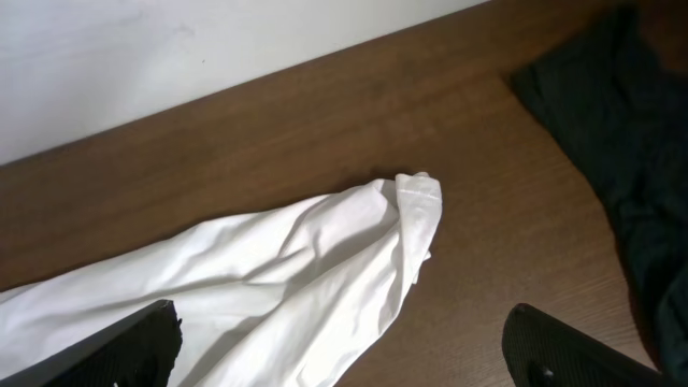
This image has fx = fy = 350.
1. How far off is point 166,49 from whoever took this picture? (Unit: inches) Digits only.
14.0
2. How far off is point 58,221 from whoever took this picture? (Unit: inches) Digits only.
15.5
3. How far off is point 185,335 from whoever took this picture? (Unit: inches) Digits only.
13.2
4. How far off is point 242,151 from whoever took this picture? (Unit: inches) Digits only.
16.1
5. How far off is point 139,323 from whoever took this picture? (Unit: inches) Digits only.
3.0
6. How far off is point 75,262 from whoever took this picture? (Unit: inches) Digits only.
14.9
